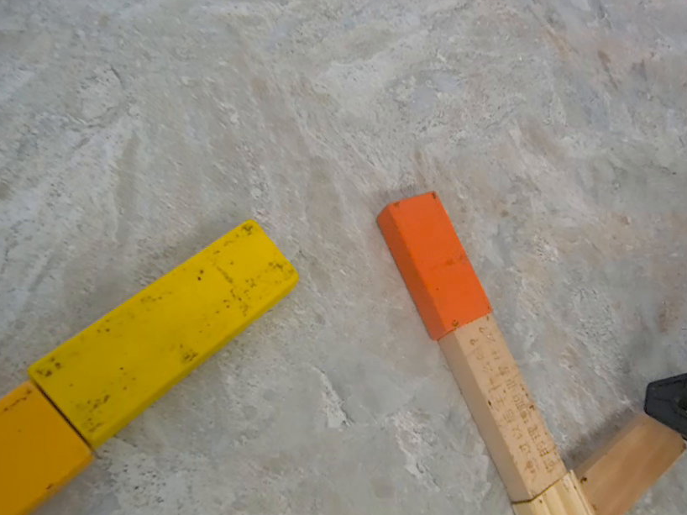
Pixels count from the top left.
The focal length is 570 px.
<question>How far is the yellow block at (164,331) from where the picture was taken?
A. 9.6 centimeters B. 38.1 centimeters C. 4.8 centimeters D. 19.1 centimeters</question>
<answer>D</answer>
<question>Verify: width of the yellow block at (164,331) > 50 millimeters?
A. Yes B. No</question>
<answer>B</answer>
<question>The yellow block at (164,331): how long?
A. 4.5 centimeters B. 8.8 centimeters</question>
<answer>B</answer>
